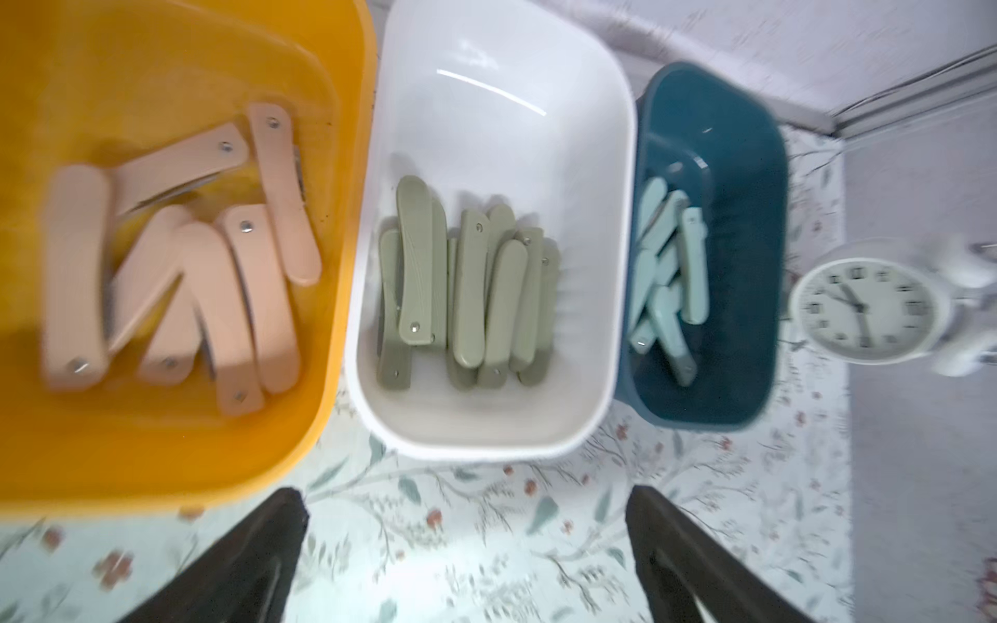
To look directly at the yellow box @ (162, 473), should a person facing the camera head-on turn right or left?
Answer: right
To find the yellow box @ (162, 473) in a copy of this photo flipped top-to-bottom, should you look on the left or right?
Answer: left
